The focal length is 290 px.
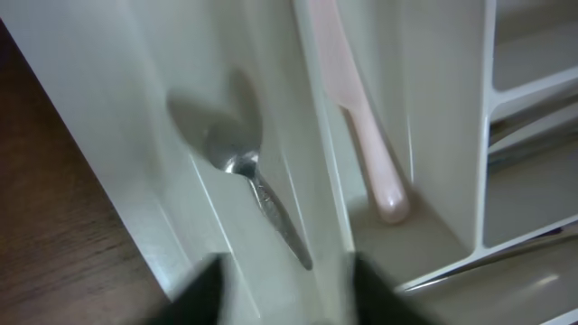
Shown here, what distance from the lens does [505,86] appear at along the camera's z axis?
145 mm

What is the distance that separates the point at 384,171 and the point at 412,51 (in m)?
0.08

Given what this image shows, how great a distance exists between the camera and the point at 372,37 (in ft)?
0.54

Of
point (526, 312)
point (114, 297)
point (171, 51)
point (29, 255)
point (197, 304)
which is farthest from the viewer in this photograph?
point (526, 312)

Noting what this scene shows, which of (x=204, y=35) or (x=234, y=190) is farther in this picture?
(x=234, y=190)

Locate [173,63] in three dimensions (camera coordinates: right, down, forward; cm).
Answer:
(-5.8, -5.0, 14.7)

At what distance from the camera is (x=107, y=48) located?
12.3 centimetres

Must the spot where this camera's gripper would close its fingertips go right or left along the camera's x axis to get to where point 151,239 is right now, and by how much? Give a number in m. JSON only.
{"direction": "left", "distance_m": 0.061}

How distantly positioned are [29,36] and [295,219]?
15.6 cm

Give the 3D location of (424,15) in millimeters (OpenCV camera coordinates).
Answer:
(66, -72, 142)

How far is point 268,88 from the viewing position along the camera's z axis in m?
0.16

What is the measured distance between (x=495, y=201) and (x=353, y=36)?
0.15 m

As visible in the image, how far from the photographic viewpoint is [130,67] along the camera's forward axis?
13.7 cm

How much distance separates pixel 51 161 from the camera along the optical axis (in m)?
0.15

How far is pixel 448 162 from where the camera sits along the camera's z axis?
0.17 m

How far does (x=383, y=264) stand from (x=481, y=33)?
139 millimetres

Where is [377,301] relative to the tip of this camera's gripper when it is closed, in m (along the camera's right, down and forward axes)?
(0.022, 0.000, -0.025)

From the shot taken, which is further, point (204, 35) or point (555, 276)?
point (555, 276)

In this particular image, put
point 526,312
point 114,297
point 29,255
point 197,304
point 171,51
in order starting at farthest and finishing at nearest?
point 526,312 → point 114,297 → point 29,255 → point 171,51 → point 197,304

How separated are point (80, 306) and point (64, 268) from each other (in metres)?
0.03

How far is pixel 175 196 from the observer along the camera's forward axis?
0.16m

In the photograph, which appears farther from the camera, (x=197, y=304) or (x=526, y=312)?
(x=526, y=312)

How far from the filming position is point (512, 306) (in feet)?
0.79

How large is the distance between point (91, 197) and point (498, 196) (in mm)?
263

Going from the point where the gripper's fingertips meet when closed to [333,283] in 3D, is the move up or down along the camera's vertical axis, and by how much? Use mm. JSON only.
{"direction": "down", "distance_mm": 55}

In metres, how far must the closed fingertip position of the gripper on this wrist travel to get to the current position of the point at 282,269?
0.12

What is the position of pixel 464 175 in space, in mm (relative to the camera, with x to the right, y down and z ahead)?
(96, 7, 161)
